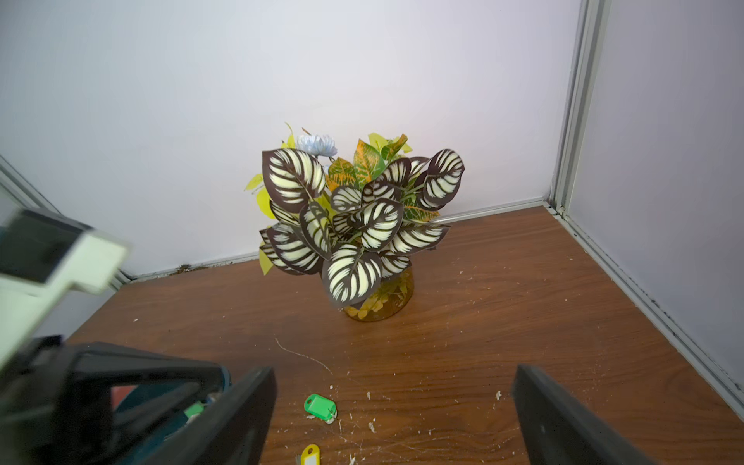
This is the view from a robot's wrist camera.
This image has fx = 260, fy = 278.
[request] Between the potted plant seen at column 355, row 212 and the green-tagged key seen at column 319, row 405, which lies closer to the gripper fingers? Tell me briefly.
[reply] Looks like the potted plant.
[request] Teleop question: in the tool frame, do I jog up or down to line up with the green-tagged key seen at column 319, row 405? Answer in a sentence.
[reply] It's down in the gripper's frame.
